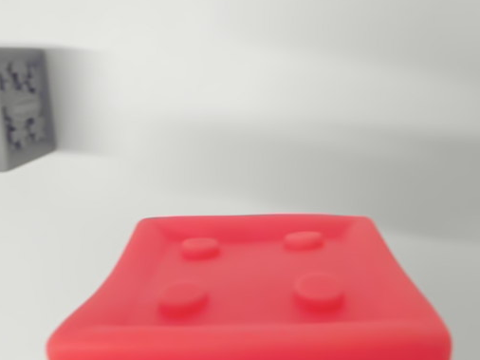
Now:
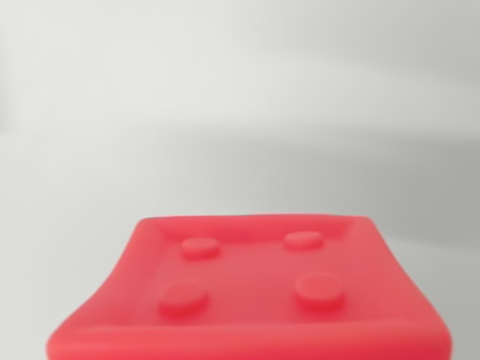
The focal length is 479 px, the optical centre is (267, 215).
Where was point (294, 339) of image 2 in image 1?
moved
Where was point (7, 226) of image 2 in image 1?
[105, 243]
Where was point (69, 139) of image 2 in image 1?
[170, 161]
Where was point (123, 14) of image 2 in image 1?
[229, 44]
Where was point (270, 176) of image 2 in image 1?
[360, 197]
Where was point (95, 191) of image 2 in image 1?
[191, 210]
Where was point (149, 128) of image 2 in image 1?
[246, 151]
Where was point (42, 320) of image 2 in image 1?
hidden
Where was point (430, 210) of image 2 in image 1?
out of view
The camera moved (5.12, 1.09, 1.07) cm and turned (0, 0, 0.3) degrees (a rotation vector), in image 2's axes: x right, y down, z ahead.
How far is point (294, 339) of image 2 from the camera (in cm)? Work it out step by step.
Match in image 1: it moved, so can't triangulate
Depth by eye: about 6.8 cm
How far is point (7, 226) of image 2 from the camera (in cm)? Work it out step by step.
Match in image 1: (105, 243)
Lens distortion: small
With the camera's turn undone = (105, 243) rotated by (0, 0, -0.3) degrees = (105, 244)
Disparity in x = 105 - 7 = 98 px
Pixels from centre = 105 - 267 = -162 px
Depth = (focal length * move right - pixels from centre * move ahead) / disparity = (479 * 5.12 - (-162) * 1.07) / 98 = (2452.48 - (-173.34)) / 98 = 2625.82 / 98 = 26.8 cm
